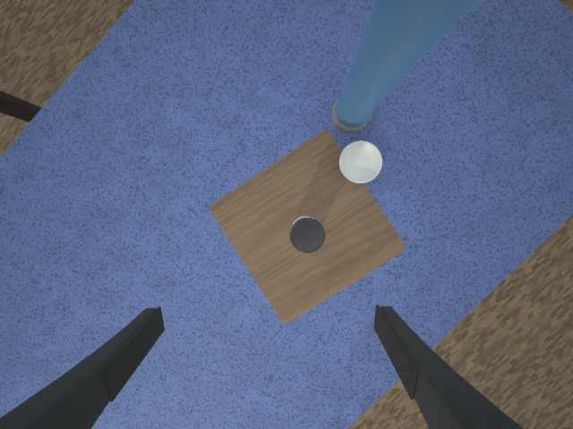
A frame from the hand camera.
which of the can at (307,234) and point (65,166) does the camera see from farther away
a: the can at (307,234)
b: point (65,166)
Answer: b
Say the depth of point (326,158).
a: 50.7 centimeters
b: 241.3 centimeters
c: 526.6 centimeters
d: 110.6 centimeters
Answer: a
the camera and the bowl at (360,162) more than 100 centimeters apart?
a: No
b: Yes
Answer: a
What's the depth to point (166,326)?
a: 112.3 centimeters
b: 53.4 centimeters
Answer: b
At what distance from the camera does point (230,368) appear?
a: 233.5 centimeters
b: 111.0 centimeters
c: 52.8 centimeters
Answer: c
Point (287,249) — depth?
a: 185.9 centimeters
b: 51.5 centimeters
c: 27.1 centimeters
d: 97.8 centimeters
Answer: b
